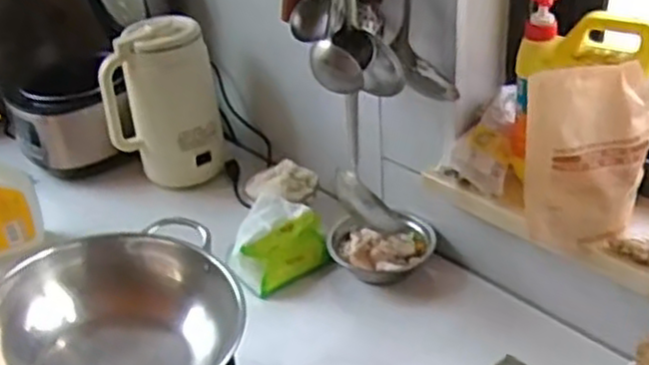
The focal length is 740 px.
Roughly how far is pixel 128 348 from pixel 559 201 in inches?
19.78

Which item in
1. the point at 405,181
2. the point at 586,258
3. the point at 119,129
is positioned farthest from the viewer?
the point at 119,129

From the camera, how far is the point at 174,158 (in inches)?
49.37

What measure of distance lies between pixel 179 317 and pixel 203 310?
1.18 inches

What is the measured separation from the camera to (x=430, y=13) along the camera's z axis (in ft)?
2.934

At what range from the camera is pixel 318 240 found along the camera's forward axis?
1.061 m

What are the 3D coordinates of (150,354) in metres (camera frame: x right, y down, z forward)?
(-0.195, 0.192, 0.817)

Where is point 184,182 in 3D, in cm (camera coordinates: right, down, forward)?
(-24.6, -0.1, 127.7)

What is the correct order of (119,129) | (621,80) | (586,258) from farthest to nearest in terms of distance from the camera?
(119,129) → (586,258) → (621,80)

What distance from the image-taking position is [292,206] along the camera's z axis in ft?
3.570

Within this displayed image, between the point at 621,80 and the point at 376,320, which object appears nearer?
the point at 621,80

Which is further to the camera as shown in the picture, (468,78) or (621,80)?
(468,78)

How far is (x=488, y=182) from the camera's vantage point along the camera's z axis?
0.910 m

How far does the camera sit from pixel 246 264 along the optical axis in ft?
3.396

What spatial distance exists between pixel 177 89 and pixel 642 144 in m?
0.731

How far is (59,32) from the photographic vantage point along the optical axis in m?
2.042

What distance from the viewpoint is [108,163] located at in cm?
134.8

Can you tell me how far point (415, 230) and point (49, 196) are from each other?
742 mm

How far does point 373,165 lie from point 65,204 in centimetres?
66.2

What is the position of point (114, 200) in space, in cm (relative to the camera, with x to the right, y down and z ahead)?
(-40.9, 3.6, 141.1)

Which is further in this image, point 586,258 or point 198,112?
point 198,112

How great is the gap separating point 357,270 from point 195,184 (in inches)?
15.04

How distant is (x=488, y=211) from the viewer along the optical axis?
0.967 meters
